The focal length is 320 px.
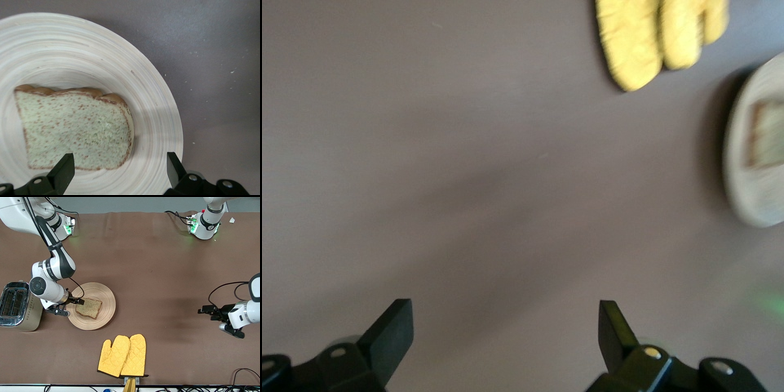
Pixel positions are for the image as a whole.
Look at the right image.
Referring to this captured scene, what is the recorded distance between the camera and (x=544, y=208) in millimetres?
402

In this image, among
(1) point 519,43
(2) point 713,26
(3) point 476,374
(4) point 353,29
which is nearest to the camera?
(4) point 353,29

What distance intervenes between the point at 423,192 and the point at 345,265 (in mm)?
102

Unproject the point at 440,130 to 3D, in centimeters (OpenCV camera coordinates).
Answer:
(-8.9, -7.3, 33.3)

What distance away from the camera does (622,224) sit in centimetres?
46.6

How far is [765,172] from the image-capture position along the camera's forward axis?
23.37 inches

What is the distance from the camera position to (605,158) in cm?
43.6

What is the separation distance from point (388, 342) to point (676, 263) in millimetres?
515

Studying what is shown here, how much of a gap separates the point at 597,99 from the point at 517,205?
17.7cm

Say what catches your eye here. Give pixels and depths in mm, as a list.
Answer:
- plate (751, 204): 578 mm

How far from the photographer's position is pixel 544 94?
15.05 inches

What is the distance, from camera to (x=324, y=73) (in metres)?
0.281

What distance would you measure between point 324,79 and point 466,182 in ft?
0.529

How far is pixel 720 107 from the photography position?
53.5 cm

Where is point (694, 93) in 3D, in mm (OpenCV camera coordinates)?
(270, -170, 500)

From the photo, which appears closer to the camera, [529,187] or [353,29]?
[353,29]

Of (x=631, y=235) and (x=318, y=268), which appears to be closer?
(x=318, y=268)

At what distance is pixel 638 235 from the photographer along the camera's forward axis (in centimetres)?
48.4
